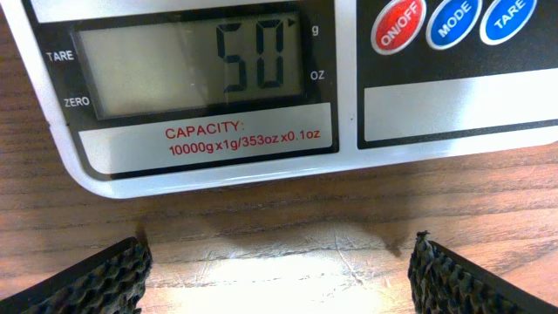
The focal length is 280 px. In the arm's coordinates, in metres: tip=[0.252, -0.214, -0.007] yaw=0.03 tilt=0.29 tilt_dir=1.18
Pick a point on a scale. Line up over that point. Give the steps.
Scale: pixel (453, 110)
Where the gripper would land: (275, 246)
Gap right in the image ≈ 0.049 m
Gap up in the image ≈ 0.049 m
Image right, in the arm's axes = (cos(yaw), sin(yaw)) = (cos(0.03), sin(0.03)) = (1.000, 0.030)
Image up, in the arm's axes = (-sin(yaw), cos(yaw)) = (-0.030, 1.000)
Move = gap right · image right + gap up · image up = 0.049 · (1.000, 0.030) + 0.049 · (-0.030, 1.000) = (0.048, 0.050) m
Goal = tip + move = (0.252, -0.214) + (0.048, 0.050) = (0.300, -0.164) m
Length of the move = √(0.048² + 0.050²) = 0.069 m
Already lined up (within 0.02 m)? 0.069 ≥ 0.02, so no
